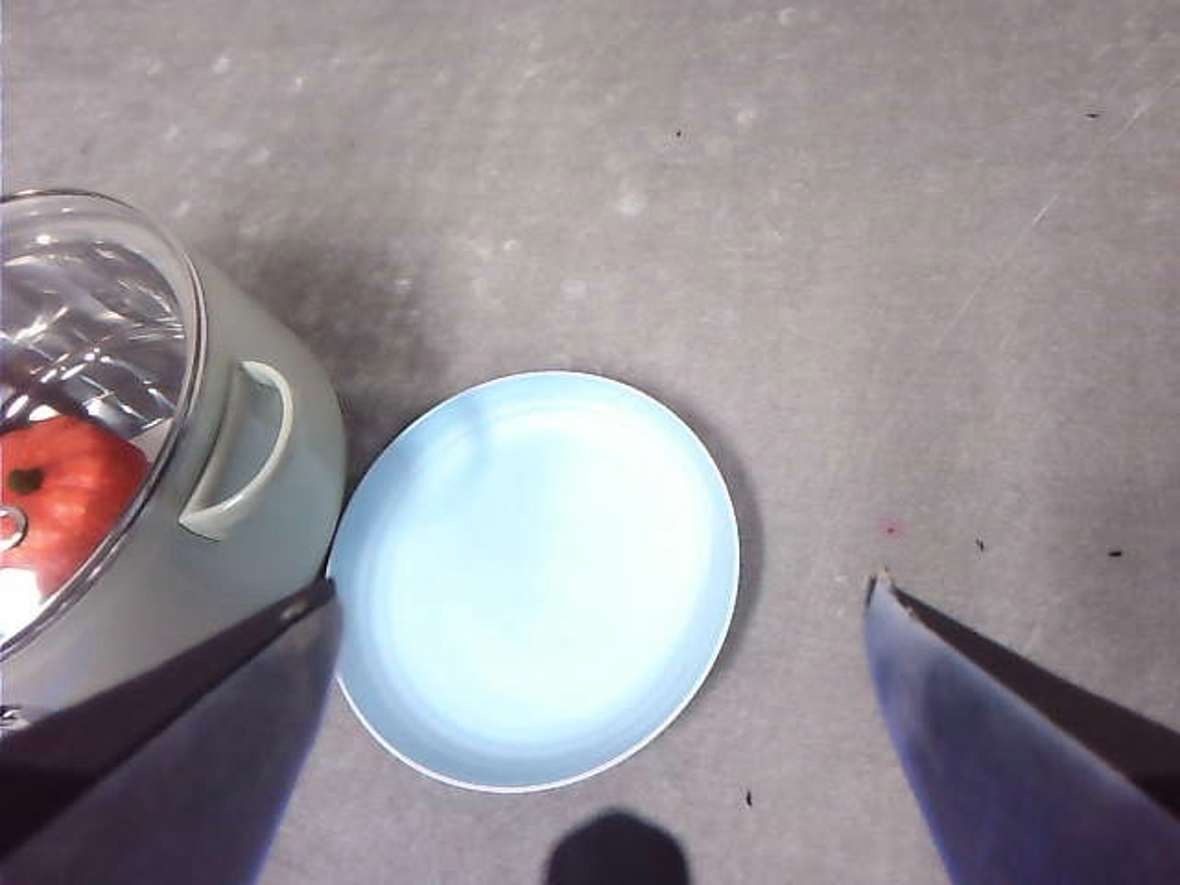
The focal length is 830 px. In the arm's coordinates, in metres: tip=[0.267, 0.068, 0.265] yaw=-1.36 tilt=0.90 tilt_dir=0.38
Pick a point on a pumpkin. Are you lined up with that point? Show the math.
Pumpkin: at (65, 491)
Going straight down, the gripper lands at: (717, 791)
Gap right in the picture ~ -0.265 m
Gap up in the picture ~ 0.112 m
Picture right, in the arm's axes = (cos(yaw), sin(yaw)) = (cos(-1.36), sin(-1.36)) = (0.209, -0.978)
Picture up, in the arm's axes = (-sin(yaw), cos(yaw)) = (0.978, 0.209)
Move = gap right * picture right + gap up * picture up = -0.265 * (0.209, -0.978) + 0.112 * (0.978, 0.209) = (0.054, 0.283) m
New position = tip + move = (0.267, 0.068) + (0.054, 0.283) = (0.321, 0.351) m
Distance to move = sqrt(0.054**2 + 0.283**2) = 0.288 m
Lined up (within 0.02 m)? 0.288 >= 0.02, so no
